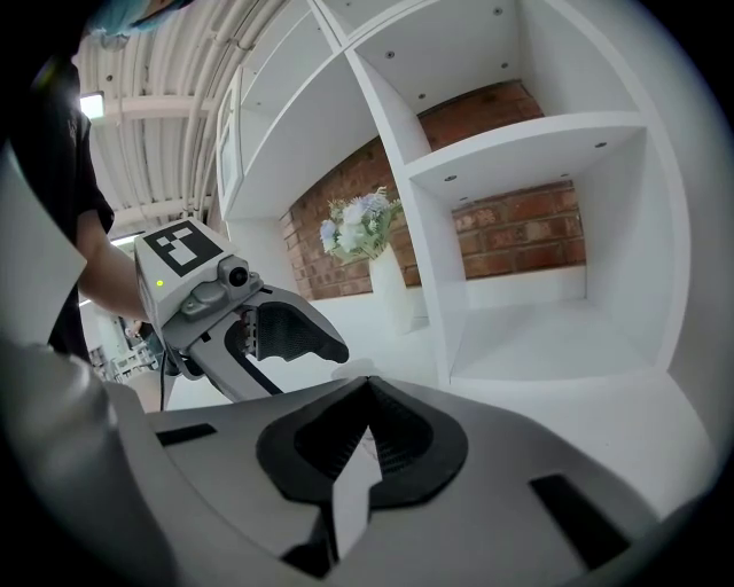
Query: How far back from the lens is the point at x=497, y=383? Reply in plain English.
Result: Seen from the camera, the point at x=497, y=383 lies at a depth of 6.2 inches.
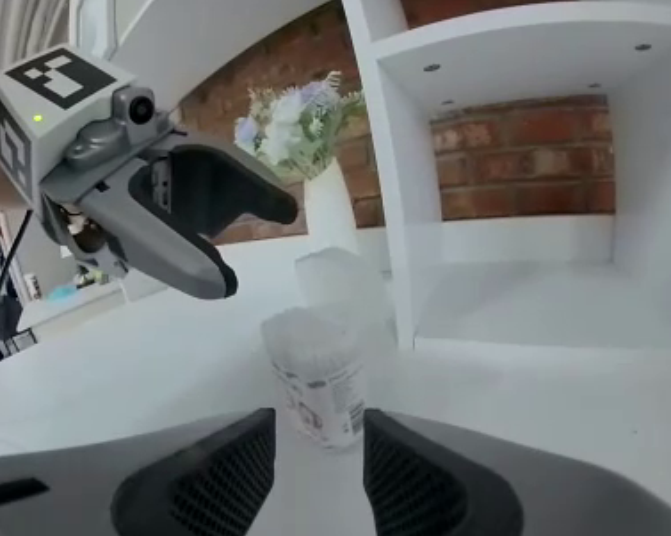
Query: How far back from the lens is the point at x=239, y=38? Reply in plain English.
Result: Seen from the camera, the point at x=239, y=38 lies at a depth of 16.8 inches.
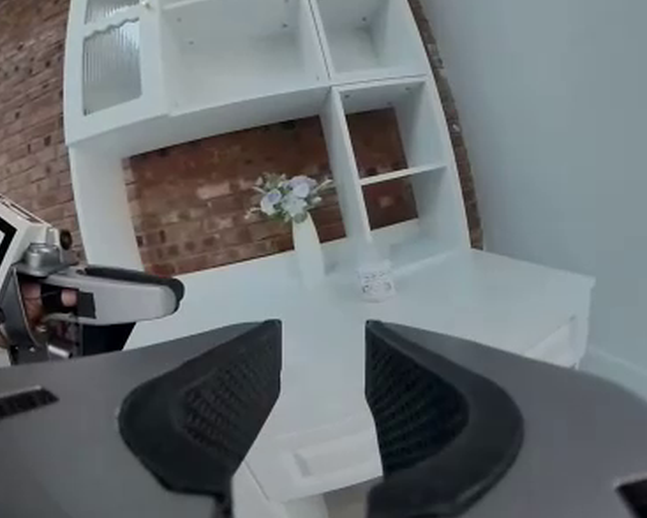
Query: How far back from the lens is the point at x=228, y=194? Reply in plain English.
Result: Seen from the camera, the point at x=228, y=194 lies at a depth of 34.5 inches.
